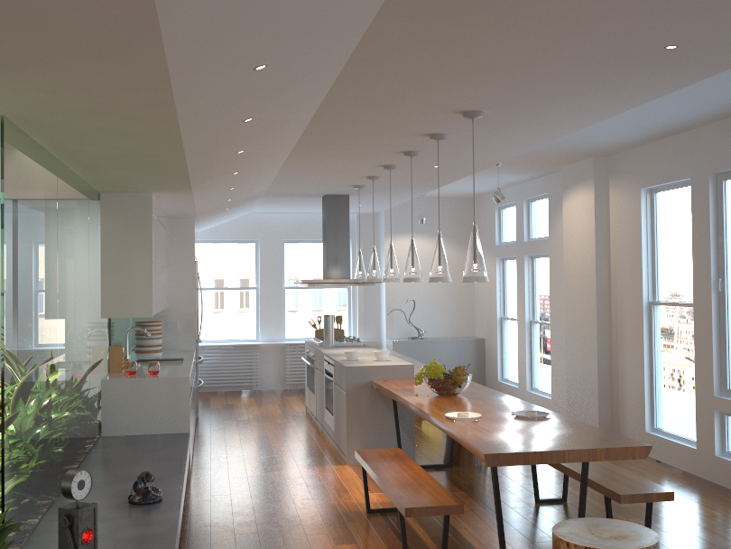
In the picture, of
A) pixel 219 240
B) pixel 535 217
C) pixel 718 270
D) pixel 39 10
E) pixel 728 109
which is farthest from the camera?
pixel 219 240

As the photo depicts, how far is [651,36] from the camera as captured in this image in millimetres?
3242

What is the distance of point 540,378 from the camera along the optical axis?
9477 mm

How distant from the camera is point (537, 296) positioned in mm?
9624

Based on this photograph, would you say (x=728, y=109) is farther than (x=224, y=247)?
No

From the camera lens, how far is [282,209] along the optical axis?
35.2ft

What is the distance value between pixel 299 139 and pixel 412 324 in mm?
5983

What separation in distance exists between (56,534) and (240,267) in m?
7.90

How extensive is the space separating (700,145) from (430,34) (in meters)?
3.84

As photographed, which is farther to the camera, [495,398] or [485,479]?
[485,479]

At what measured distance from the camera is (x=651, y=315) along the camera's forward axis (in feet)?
23.2

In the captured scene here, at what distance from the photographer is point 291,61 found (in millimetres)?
3165

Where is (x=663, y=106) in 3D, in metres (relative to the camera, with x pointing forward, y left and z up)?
(5.43, -2.01, 1.14)

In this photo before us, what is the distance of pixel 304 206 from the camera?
1038cm

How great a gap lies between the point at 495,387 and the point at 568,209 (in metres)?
3.33

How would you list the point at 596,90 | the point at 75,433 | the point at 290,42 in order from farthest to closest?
the point at 75,433, the point at 596,90, the point at 290,42

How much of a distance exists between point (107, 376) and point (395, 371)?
237cm

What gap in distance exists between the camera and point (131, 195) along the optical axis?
6225 millimetres

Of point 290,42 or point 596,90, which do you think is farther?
point 596,90

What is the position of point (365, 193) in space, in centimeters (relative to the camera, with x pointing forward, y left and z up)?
(896, 0, 91)

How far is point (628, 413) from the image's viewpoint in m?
7.35

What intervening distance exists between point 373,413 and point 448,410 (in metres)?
1.67

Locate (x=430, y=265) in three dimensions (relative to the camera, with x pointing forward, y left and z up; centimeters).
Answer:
(1140, -91, 14)
